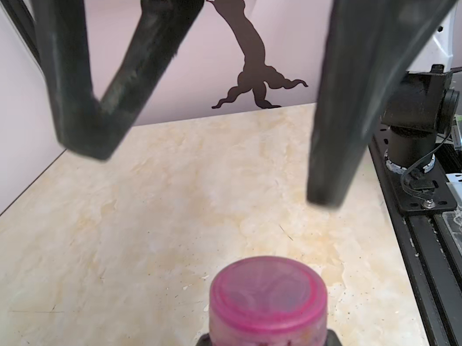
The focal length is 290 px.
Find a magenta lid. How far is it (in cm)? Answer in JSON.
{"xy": [269, 298], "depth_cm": 8.0}
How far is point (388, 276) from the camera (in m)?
0.34
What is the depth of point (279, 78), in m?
0.73
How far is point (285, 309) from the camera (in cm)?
7.6
